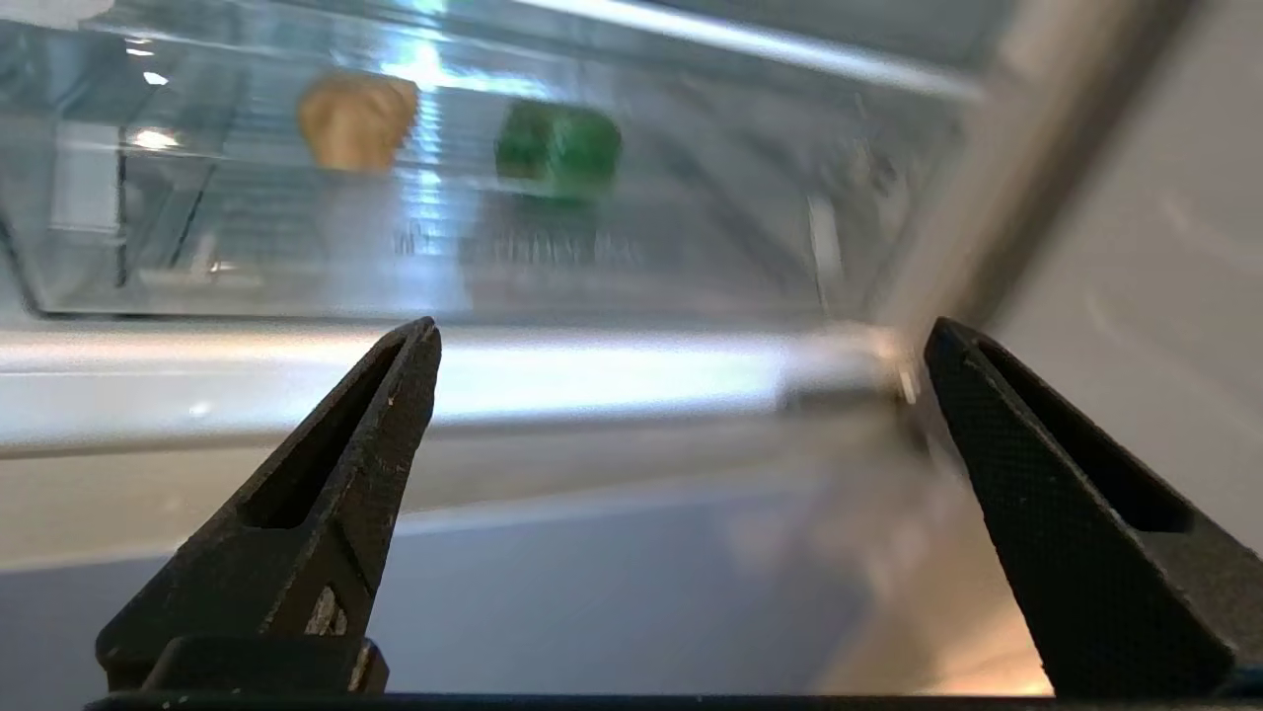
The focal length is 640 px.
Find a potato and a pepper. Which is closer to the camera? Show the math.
Potato: pixel (356, 118), depth ≈ 26.1 cm
Pepper: pixel (557, 149), depth ≈ 29.6 cm
Comparison: 26.1 < 29.6
Closer to the camera: potato
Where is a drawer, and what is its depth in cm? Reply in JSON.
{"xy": [248, 248], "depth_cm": 27.6}
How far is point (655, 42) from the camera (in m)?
0.283
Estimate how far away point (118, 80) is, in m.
0.228
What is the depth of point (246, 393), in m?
0.295
